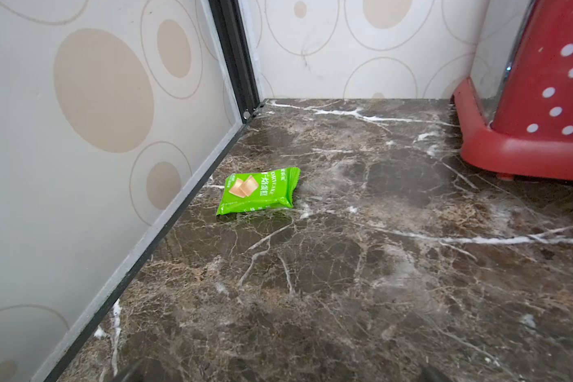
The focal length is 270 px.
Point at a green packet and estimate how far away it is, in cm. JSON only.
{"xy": [257, 190], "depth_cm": 26.8}
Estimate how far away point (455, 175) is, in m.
0.254
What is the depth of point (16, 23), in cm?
20.4
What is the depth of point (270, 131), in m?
0.367
